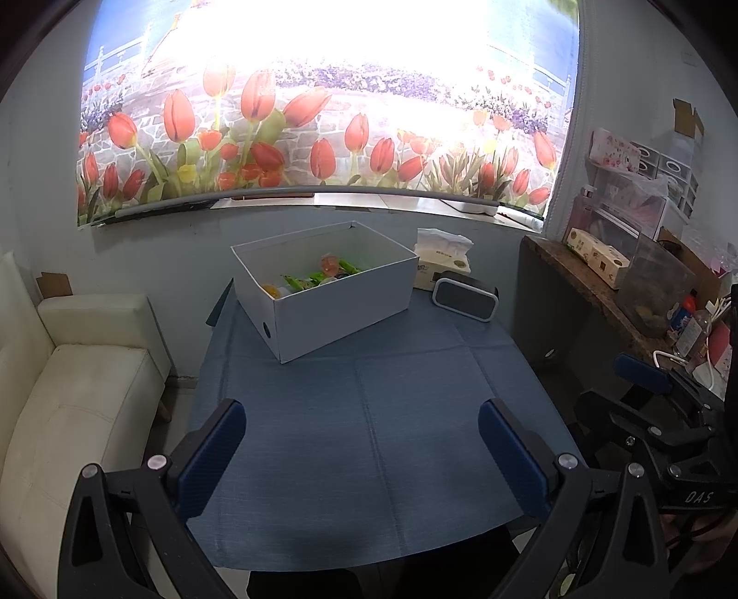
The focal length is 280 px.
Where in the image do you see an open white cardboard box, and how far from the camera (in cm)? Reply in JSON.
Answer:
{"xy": [341, 304], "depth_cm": 43.8}

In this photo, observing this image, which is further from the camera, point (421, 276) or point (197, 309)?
point (197, 309)

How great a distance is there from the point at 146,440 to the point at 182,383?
1.231 feet

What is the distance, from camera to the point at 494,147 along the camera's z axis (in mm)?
635

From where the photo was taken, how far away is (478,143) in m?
0.620

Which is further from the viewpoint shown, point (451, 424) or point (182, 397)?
point (182, 397)

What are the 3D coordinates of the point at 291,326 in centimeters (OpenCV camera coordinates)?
(-10.5, 1.2, 39.3)

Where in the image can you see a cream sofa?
(79, 369)

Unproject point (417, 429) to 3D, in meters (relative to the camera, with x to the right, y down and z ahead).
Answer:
(0.070, 0.148, 0.357)

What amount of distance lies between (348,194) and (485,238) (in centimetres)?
43.7

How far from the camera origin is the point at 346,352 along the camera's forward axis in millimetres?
458

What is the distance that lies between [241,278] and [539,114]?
924mm

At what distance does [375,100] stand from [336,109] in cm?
9.5

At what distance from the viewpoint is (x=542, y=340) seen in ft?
3.822

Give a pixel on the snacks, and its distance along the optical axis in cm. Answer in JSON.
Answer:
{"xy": [322, 274], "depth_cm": 58.8}

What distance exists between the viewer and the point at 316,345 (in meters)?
0.451

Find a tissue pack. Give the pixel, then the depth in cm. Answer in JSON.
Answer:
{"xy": [442, 263], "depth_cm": 59.5}

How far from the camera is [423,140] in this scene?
23.57 inches

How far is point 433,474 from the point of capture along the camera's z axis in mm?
305

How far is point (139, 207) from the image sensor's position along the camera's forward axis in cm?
50.6

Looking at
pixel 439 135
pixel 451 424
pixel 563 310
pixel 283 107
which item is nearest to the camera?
pixel 451 424

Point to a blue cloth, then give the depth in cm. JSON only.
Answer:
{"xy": [370, 438], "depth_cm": 34.0}
